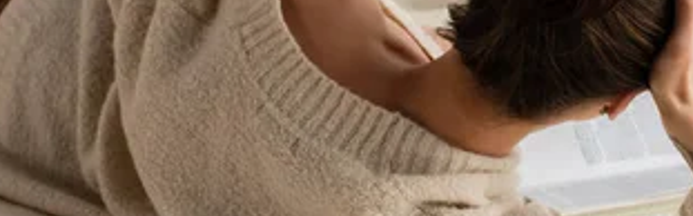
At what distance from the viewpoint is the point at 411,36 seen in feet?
4.01

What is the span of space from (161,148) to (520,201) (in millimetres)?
257

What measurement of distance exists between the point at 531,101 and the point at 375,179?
12cm

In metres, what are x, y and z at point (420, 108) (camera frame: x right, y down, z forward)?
(0.05, 0.00, 1.07)

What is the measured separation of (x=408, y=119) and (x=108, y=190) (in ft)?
0.99

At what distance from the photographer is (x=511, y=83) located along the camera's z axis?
98 cm

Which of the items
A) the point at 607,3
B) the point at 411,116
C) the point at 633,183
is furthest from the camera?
the point at 633,183

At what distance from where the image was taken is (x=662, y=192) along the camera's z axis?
132cm

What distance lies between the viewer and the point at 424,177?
1.05 m

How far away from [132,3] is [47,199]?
19 cm

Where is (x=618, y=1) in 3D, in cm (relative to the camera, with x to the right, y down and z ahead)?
(15, -6, 92)

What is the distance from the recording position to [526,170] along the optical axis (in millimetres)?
1359

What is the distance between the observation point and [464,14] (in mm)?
990

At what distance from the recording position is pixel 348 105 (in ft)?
3.49

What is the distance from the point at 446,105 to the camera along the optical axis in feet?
3.45

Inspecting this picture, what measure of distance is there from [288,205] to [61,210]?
0.86 ft

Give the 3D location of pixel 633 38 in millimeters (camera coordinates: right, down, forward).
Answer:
(166, -40, 945)

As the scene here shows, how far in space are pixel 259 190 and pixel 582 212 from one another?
0.29 metres

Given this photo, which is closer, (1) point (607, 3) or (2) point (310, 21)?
(1) point (607, 3)

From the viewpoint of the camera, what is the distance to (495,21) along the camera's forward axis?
0.96 m

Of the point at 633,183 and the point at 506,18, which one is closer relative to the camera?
the point at 506,18

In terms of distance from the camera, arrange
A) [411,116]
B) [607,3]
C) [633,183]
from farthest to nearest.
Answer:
[633,183], [411,116], [607,3]

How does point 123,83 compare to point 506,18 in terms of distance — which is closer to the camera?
point 506,18
